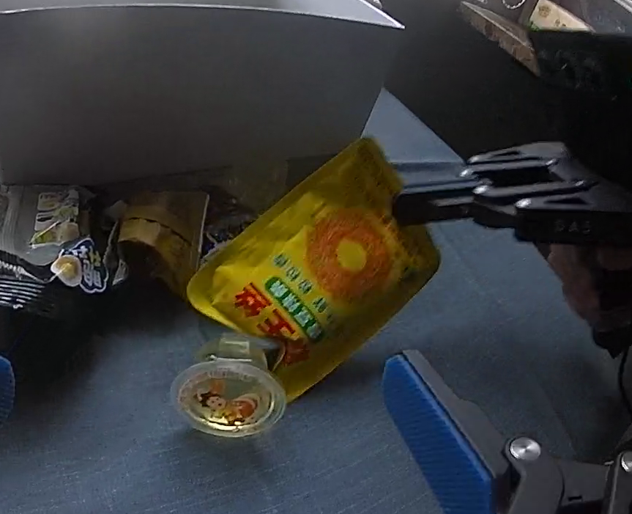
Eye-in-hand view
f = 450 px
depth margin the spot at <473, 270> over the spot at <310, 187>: 11.5 centimetres.
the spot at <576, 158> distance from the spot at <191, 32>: 22.9 centimetres.
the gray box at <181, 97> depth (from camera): 24.5 centimetres.
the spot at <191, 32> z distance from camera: 21.5 centimetres.
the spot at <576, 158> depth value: 22.7 centimetres.
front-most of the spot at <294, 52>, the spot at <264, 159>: The spot at <294, 52>.
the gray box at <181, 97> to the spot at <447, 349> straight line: 22.4 centimetres.
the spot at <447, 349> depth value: 27.6 centimetres.
